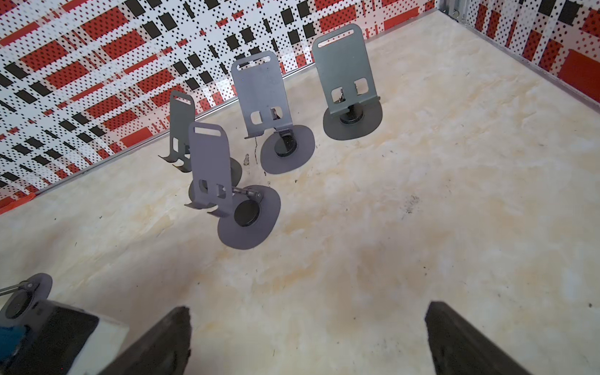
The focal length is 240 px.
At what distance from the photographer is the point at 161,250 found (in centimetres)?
32.9

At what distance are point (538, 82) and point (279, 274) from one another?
35.4 cm

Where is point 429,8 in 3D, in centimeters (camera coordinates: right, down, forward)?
(24.4, -31.5, 44.8)

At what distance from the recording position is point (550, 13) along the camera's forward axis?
298 mm

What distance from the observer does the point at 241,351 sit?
0.23 metres

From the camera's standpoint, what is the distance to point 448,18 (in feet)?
1.26

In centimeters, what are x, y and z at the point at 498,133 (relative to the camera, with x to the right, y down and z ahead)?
(21.3, -5.4, 25.3)

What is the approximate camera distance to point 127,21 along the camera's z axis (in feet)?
1.32

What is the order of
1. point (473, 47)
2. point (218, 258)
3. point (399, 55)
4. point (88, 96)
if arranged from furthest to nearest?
point (88, 96)
point (399, 55)
point (473, 47)
point (218, 258)

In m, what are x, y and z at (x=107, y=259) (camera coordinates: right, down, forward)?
(-0.270, 0.095, 0.355)

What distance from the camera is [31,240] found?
17.52 inches

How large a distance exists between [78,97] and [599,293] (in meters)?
0.73

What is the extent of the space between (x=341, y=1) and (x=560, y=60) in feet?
1.09

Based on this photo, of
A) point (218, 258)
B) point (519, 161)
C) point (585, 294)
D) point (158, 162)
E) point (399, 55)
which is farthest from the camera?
point (158, 162)

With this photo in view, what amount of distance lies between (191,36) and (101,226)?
0.33m

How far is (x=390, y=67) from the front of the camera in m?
0.37

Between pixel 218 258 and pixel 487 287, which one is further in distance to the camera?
pixel 218 258

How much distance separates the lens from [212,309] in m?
0.26

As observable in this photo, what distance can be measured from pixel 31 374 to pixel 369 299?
8.48 inches

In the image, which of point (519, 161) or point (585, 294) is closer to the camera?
point (585, 294)

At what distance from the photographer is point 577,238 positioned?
0.604 feet

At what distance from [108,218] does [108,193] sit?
0.201ft

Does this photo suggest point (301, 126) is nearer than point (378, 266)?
No
